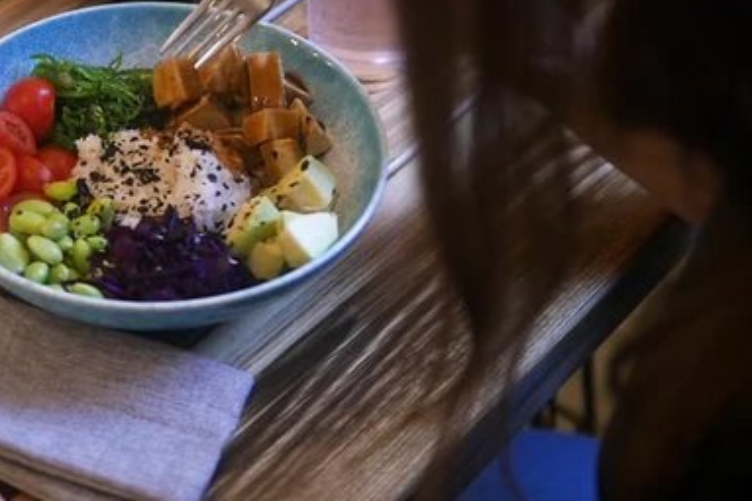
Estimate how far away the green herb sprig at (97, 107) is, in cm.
95.8
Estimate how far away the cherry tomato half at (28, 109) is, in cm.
94.7
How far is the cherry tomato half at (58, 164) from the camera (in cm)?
93.3
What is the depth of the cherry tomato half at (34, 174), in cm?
91.2
